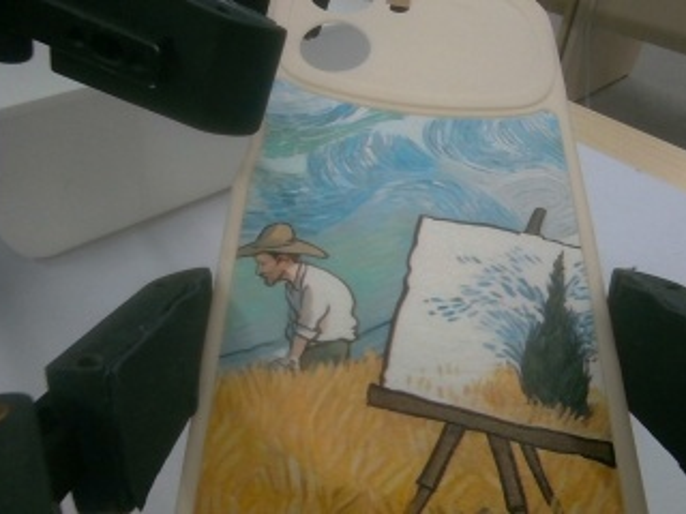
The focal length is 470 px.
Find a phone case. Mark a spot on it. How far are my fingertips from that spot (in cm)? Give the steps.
Where the fingertips would meet: pixel (402, 284), depth ≈ 11.2 cm
Phone case: pixel (412, 388), depth ≈ 7.2 cm
Forward = object depth − fingertip depth = 7.2 − 11.2 = -4.0 cm
Right of the fingertips ≈ -0.2 cm
Down from the fingertips ≈ 1.4 cm
Straight-line distance = √(forward² + right² + down²) = √((-4.0)² + (-0.2)² + 1.4²) = 4.2 cm
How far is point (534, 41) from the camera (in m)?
0.112
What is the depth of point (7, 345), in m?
0.234
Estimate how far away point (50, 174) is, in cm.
24.6
